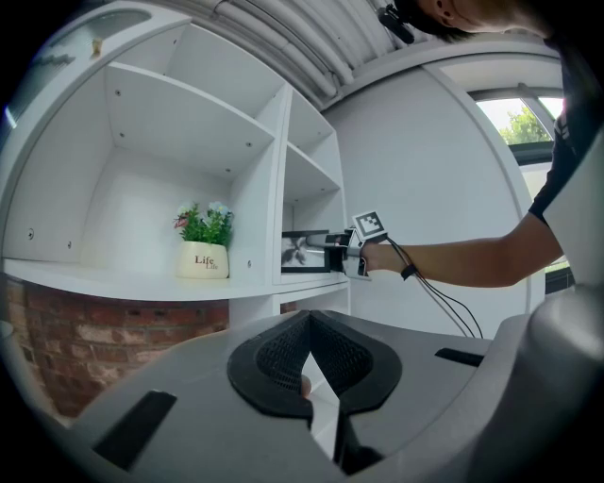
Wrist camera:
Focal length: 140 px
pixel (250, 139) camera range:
27 centimetres
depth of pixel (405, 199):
64 centimetres
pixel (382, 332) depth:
7 centimetres
